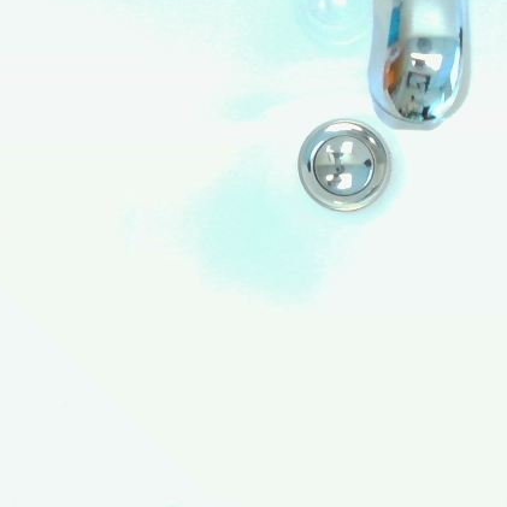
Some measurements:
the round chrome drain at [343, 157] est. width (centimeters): 6
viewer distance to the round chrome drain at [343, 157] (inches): 20
